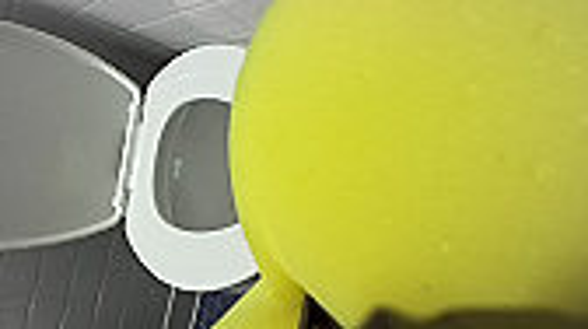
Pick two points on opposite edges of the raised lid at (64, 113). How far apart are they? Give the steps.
Actual span ~ 35.0 cm
Edges: (64, 43), (64, 239)
Apparent span = 239 - 43 = 196 px
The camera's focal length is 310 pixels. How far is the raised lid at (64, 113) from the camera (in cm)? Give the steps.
Depth = focal length * actual span / apparent span = 310 * 35.0 / 196 = 55.4 cm
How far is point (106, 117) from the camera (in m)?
0.589
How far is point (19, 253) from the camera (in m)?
0.718
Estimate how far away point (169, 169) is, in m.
0.579
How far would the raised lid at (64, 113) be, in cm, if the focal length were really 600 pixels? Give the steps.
Depth = focal length * actual span / apparent span = 600 * 35.0 / 196 = 107.1 cm
